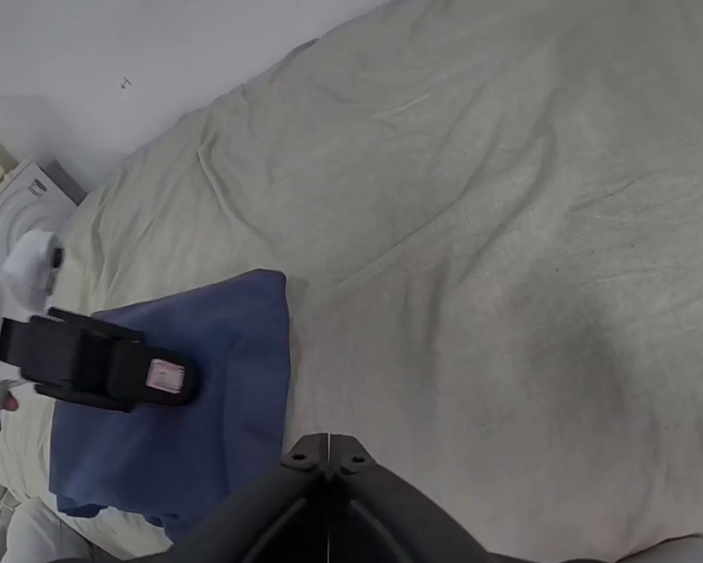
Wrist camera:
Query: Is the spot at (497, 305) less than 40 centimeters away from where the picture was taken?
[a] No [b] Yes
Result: b
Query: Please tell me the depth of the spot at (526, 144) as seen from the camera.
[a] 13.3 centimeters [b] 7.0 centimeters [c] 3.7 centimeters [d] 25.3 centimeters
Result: d
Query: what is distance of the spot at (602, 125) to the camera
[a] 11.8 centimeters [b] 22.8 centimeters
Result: b
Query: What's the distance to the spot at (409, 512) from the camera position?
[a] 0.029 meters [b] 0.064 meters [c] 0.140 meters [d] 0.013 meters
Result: b
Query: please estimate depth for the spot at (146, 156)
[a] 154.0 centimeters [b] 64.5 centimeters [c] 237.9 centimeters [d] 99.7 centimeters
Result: d
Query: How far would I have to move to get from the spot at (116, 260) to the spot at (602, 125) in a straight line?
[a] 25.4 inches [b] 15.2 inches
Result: a
